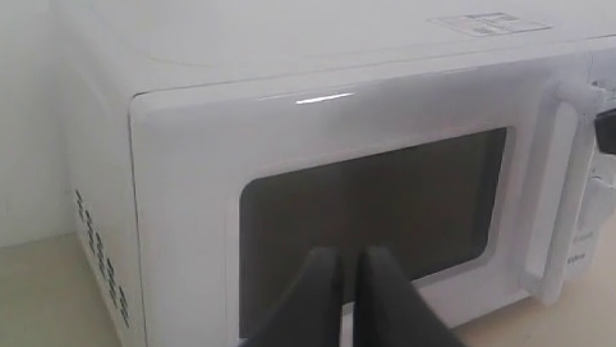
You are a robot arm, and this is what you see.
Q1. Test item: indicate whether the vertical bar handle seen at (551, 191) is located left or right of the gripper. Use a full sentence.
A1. The vertical bar handle seen at (551, 191) lies to the gripper's right.

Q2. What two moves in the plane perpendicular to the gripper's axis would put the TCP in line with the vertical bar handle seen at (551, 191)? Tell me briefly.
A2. Move 0.16 m right and 0.14 m down.

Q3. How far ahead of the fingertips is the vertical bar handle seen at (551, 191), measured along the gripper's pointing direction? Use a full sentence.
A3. Ignoring sideways offset, the vertical bar handle seen at (551, 191) is ahead of the fingertips along the gripper's axis by 0.37 m.

